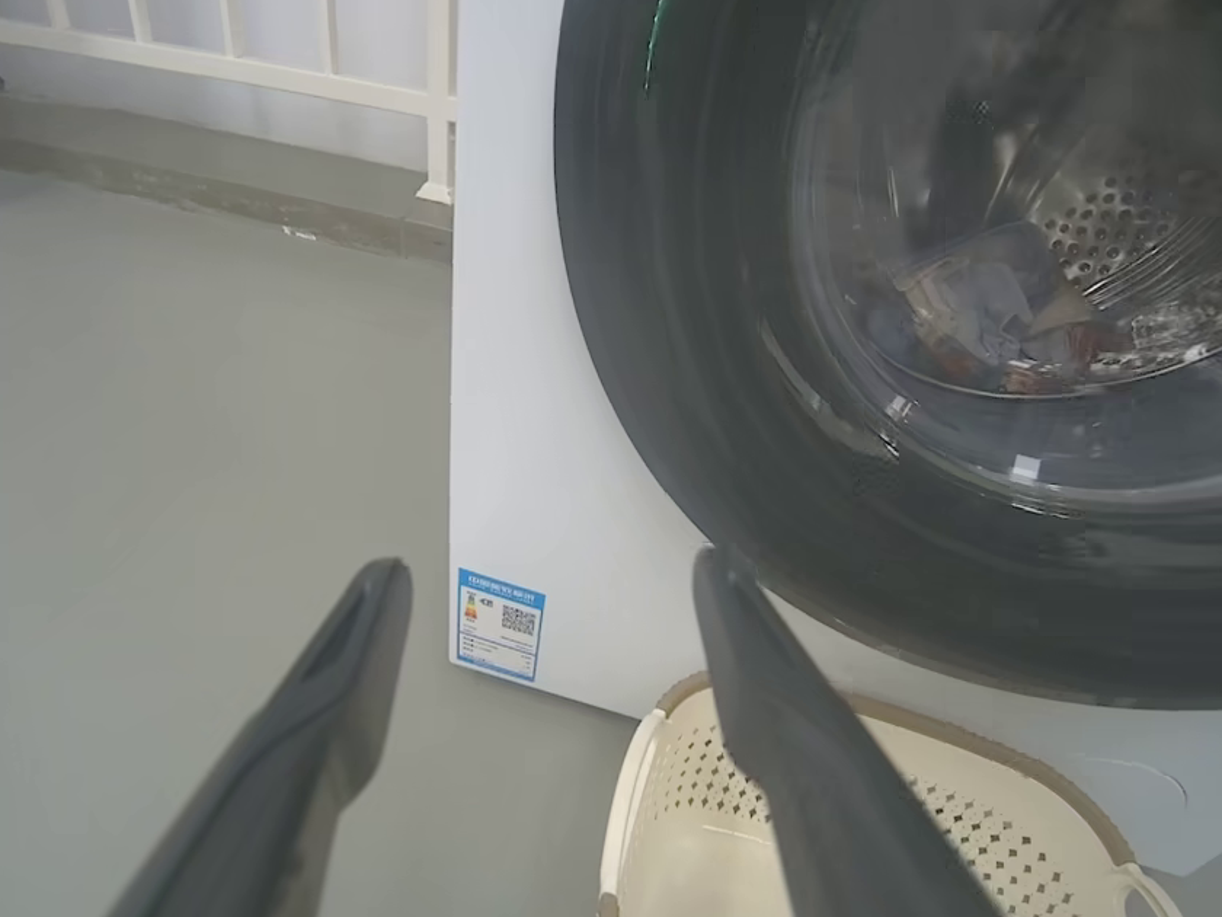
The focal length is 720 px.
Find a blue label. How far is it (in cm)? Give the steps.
Location: (502, 620)
Opposite edges: (457, 621), (540, 630)
Span in the image = sqrt((540 - 457)^2 + (630 - 621)^2) = 83 px
Physical span ≈ 6.4 cm
Distance from the camera = focal length * physical span / span in the image = 720 * 6.4 / 83 = 55.5 cm
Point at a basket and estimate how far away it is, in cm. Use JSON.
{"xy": [1013, 869], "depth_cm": 42.6}
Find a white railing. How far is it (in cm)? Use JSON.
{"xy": [233, 58], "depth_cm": 101.4}
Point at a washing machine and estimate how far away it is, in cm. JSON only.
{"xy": [544, 419], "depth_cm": 40.1}
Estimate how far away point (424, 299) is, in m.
1.03
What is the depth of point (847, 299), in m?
0.33
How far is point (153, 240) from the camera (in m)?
1.07
